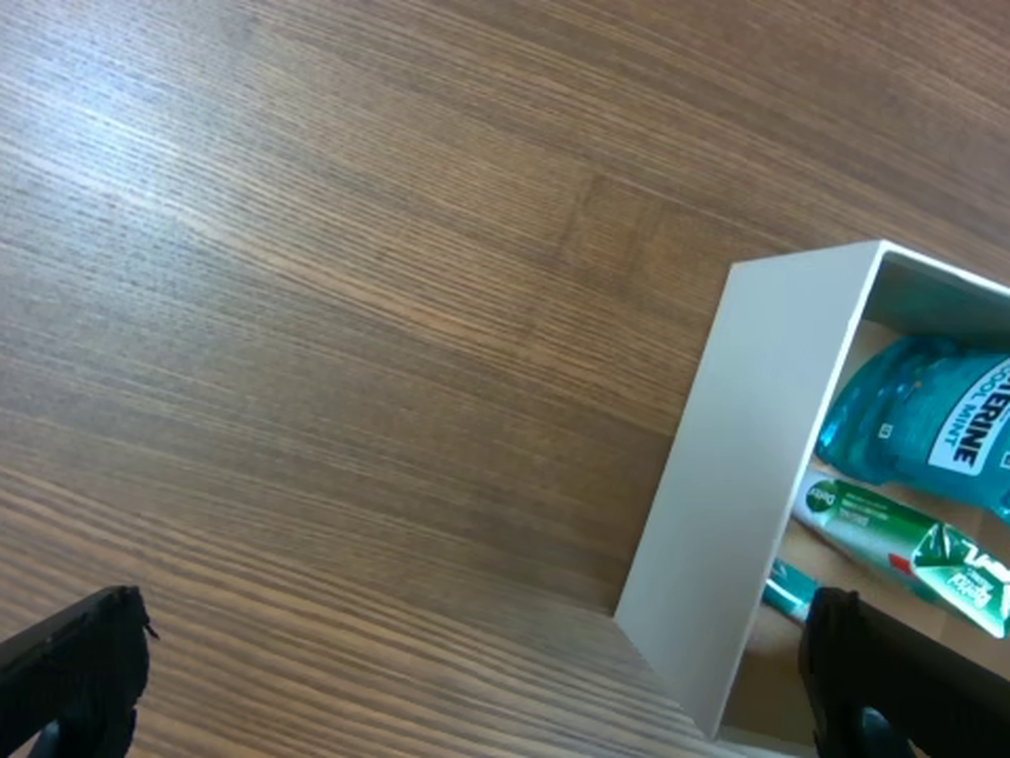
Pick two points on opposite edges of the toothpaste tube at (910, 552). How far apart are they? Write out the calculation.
Physical span ≈ 2.6 cm
Edges: (896, 577), (930, 519)
Apparent span = √((930 - 896)² + (577 - 519)²) = 67 px
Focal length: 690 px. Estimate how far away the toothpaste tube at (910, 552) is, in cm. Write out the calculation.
Depth = focal length · physical span / apparent span = 690 · 2.6 / 67 = 26.8 cm
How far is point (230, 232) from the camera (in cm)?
30.0
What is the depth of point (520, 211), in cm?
31.6
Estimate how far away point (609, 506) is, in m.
0.332
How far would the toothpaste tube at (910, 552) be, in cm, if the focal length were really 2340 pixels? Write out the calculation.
Depth = focal length · physical span / apparent span = 2340 · 2.6 / 67 = 90.8 cm
